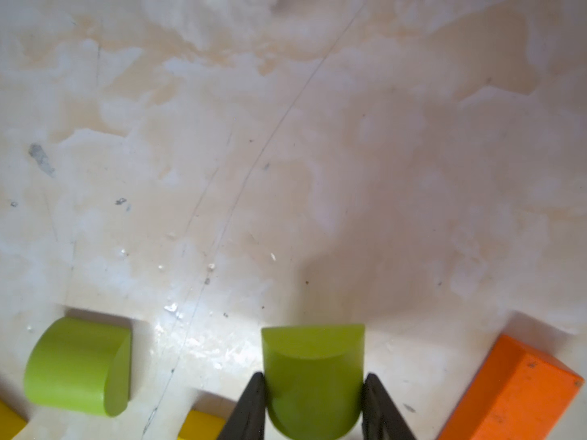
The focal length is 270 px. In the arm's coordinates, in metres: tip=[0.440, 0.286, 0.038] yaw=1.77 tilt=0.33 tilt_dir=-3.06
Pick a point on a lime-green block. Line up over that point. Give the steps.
Lime-green block: at (313, 352)
Where the gripper would land: (304, 394)
Error right in the picture ≈ 0.003 m
Error up in the picture ≈ 0.018 m
Picture right, in the arm's axes = (cos(yaw), sin(yaw)) = (cos(1.77), sin(1.77)) = (-0.198, 0.980)
Picture up, in the arm's axes = (-sin(yaw), cos(yaw)) = (-0.980, -0.198)
Move = error right × picture right + error up × picture up = 0.003 × (-0.198, 0.980) + 0.018 × (-0.980, -0.198) = (-0.018, -0.001) m
Goal = tip + move = (0.440, 0.286) + (-0.018, -0.001) = (0.422, 0.285) m
Distance to move = √((-0.018)² + (-0.001)²) = 0.018 m
Already lined up (within 0.02 m)? 0.018 < 0.02, so yes
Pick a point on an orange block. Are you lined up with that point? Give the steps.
Orange block: at (503, 410)
Where the gripper would land: (304, 394)
Error right in the picture ≈ 0.084 m
Error up in the picture ≈ -0.017 m
Picture right, in the arm's axes = (cos(yaw), sin(yaw)) = (cos(1.77), sin(1.77)) = (-0.198, 0.980)
Picture up, in the arm's axes = (-sin(yaw), cos(yaw)) = (-0.980, -0.198)
Move = error right × picture right + error up × picture up = 0.084 × (-0.198, 0.980) + (-0.017) × (-0.980, -0.198) = (0.000, 0.086) m
Goal = tip + move = (0.440, 0.286) + (0.000, 0.086) = (0.440, 0.372) m
Distance to move = √(0.000² + 0.086²) = 0.086 m
Lined up (within 0.02 m)? 0.086 ≥ 0.02, so no
